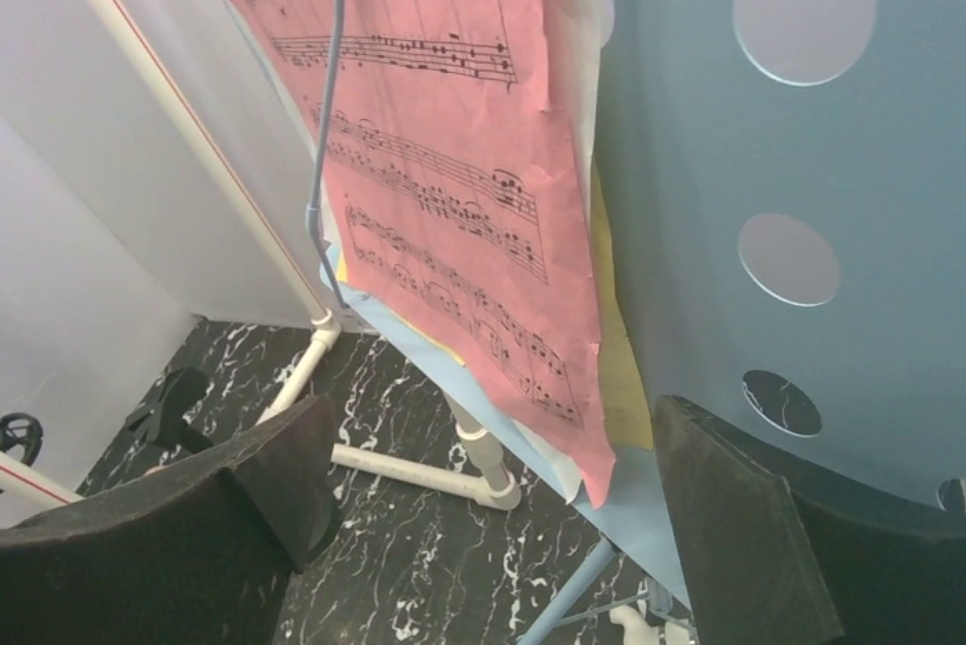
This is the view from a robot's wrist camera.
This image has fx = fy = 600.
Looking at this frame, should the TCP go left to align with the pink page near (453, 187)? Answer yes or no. Yes.
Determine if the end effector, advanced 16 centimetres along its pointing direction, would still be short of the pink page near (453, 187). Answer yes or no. No.
